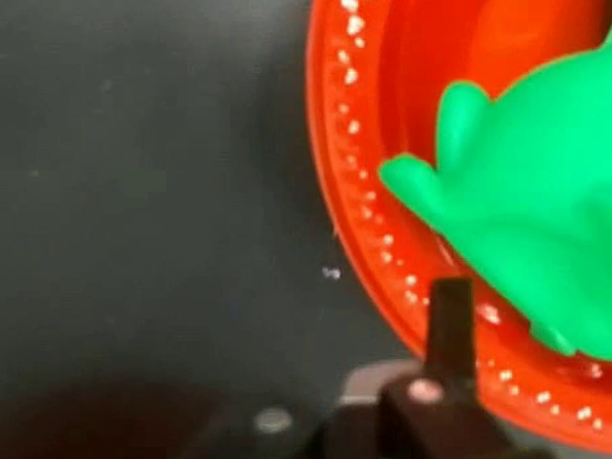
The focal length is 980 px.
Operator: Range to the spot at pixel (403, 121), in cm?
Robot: roughly 22.5 centimetres
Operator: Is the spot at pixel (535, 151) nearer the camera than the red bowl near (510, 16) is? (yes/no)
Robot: yes
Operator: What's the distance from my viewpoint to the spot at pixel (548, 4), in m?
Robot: roughly 0.246 metres
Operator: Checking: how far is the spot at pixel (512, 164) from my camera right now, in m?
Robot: roughly 0.196 metres
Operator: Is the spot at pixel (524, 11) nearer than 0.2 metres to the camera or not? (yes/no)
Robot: no
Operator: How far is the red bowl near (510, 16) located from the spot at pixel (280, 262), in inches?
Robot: roughly 3.5 inches
